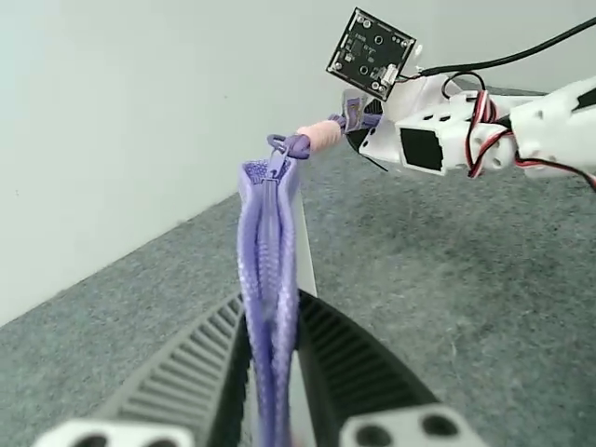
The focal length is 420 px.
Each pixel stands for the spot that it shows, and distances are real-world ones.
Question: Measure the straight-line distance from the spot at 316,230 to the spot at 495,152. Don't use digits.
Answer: eighteen centimetres

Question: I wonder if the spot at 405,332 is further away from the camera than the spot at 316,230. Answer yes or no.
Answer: no

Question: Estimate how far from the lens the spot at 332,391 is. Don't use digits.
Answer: nine centimetres

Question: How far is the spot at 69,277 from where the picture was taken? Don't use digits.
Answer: forty centimetres

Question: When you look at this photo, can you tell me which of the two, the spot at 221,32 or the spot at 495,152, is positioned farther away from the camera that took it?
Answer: the spot at 221,32

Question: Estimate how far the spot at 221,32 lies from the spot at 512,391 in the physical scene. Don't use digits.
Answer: forty-five centimetres

